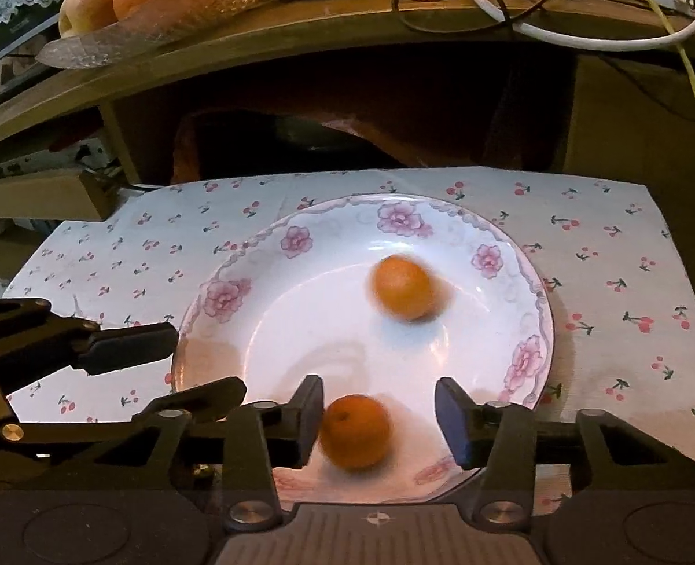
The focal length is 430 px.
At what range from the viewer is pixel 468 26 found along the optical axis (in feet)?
0.729

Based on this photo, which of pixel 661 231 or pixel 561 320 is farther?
pixel 661 231

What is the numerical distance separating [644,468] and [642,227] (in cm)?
23.5

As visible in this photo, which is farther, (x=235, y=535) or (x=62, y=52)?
(x=62, y=52)

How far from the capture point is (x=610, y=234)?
9.21 inches

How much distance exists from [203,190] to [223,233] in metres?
0.072

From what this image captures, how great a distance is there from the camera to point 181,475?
7.0 centimetres

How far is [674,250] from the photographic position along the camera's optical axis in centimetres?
21.4

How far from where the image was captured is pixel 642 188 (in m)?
0.256

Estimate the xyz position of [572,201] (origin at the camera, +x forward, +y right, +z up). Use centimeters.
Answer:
(26.0, 15.2, 5.6)

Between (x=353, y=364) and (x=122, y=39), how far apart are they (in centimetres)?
28.6

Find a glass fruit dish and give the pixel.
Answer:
(192,2)

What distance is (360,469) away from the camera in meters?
0.166

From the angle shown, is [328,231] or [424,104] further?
[424,104]

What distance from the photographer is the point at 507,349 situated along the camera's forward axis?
7.16 inches

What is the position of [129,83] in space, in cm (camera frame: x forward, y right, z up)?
(28.6, -17.7, 15.7)

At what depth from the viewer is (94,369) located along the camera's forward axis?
150 mm

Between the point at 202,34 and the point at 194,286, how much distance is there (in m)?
0.193
